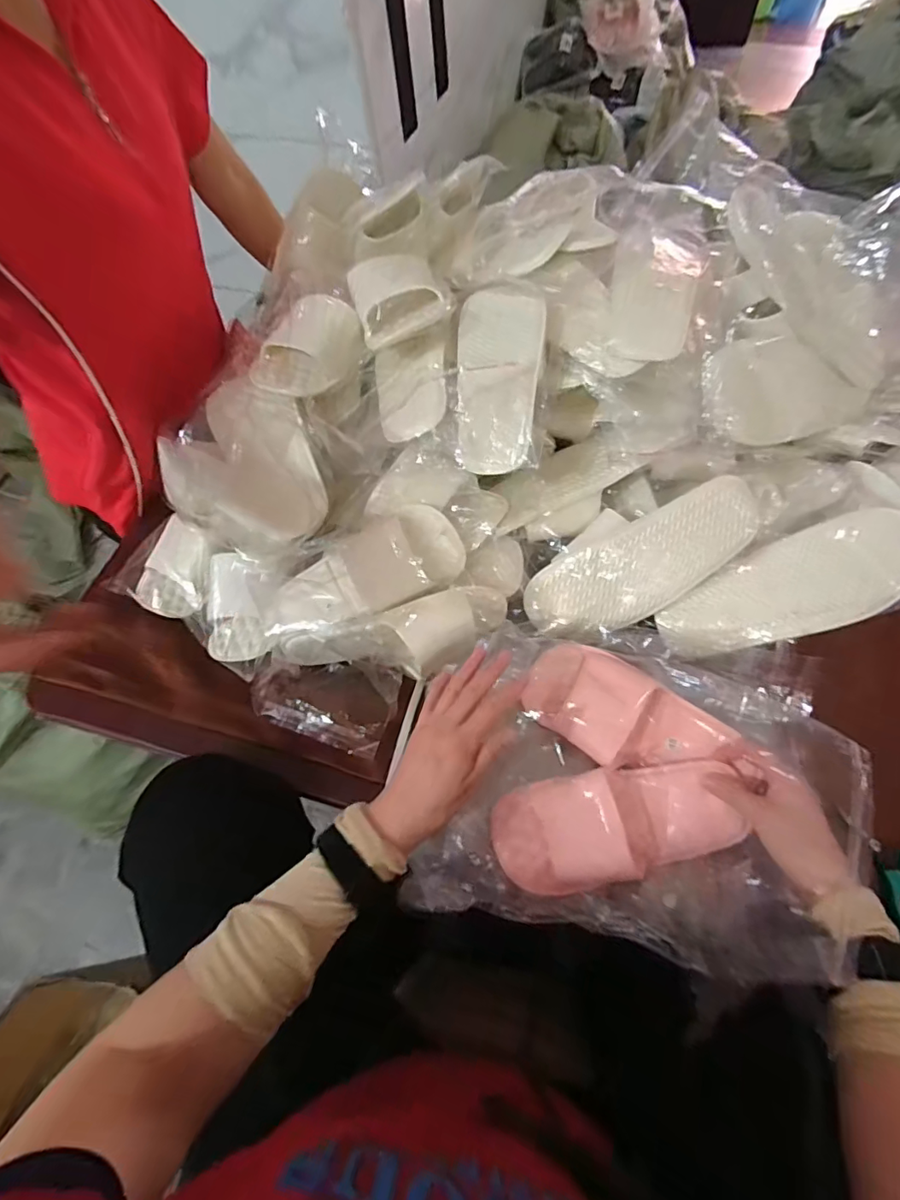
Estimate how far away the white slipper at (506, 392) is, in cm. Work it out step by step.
Edge pixels: (502, 286), (498, 475)
Physical size across the line of sight: about 20.2 cm
Size in the image = sqrt((502 - 498)^2 + (475 - 286)^2) = 189 px
Focal length: about 510 px
Depth = focal length * physical size / size in the image = 510 * 20.2 / 189 = 54.5 cm
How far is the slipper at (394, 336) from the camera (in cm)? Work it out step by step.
Edge pixels: (388, 254), (430, 431)
Physical size across the line of sight: about 20.6 cm
Size in the image = sqrt((430 - 388)^2 + (431 - 254)^2) = 182 px
Depth = focal length * physical size / size in the image = 510 * 20.6 / 182 = 57.7 cm
